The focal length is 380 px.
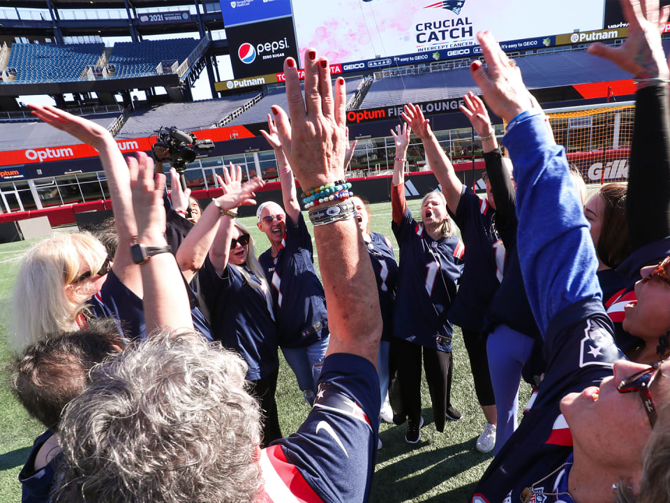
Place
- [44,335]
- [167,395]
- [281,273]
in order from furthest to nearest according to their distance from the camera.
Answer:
[281,273]
[44,335]
[167,395]

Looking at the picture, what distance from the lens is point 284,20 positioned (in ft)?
86.8

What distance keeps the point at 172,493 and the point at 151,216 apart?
843mm

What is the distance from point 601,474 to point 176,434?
864mm

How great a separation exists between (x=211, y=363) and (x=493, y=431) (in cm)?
263

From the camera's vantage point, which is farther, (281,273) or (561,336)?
(281,273)

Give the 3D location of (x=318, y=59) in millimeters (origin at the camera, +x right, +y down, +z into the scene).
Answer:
(-41, -541, 1095)

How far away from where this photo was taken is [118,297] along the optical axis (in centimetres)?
170

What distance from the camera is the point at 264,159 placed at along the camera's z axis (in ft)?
76.0

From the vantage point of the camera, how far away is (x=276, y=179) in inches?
859

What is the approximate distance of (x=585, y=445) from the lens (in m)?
0.76

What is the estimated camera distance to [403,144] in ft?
10.6

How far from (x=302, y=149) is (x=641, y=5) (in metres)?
1.18

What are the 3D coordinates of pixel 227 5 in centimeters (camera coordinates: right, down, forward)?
(-713, -1656, 2685)

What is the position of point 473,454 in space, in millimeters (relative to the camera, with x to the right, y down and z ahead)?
(1038, 1512, 2759)

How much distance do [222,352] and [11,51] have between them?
4407 cm

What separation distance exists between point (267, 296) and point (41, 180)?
27.3m

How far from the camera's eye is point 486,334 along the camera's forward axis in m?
2.46

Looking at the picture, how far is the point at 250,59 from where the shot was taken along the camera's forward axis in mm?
28159

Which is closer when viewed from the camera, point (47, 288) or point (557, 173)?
point (557, 173)

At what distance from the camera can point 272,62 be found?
90.6ft

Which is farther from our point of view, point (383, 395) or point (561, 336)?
point (383, 395)

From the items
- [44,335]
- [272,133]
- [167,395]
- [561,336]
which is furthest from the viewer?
[272,133]
